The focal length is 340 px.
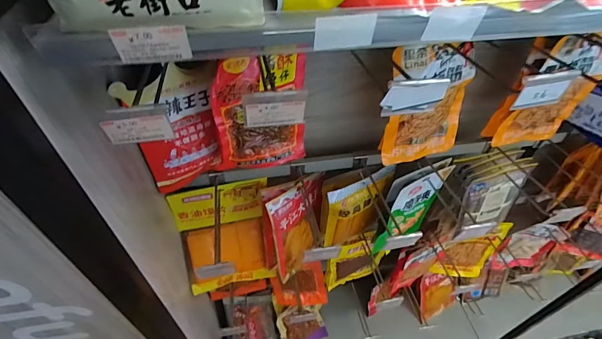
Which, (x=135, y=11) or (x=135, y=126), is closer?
(x=135, y=11)

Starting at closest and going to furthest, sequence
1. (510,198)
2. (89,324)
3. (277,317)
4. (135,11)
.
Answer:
(135,11) < (89,324) < (510,198) < (277,317)

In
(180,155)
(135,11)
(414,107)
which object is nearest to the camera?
(135,11)

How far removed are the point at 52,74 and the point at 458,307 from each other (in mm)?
1453

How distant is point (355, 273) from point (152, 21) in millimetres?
976

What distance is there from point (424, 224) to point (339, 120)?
46.4 cm

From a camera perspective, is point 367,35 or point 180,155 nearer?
point 367,35

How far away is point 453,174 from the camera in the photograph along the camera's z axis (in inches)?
31.32

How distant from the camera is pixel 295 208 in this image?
0.725 m

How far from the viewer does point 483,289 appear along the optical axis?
4.344 ft

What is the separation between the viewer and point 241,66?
1.579 feet

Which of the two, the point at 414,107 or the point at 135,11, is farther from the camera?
the point at 414,107

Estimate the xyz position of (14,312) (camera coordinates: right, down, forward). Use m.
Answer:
(-0.339, 0.170, 0.402)

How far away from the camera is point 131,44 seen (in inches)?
10.33

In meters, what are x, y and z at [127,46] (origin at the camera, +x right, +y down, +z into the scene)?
(-0.135, -0.096, 0.263)

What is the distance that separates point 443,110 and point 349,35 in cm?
38.7

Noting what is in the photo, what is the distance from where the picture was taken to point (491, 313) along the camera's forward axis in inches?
53.97

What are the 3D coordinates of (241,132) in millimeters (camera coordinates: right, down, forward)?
(-98, -61, 558)

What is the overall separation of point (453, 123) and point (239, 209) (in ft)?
1.587

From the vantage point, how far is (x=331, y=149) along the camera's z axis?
0.726m

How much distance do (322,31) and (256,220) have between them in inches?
22.56

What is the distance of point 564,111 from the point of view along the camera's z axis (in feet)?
2.243

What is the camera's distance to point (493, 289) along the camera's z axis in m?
1.330
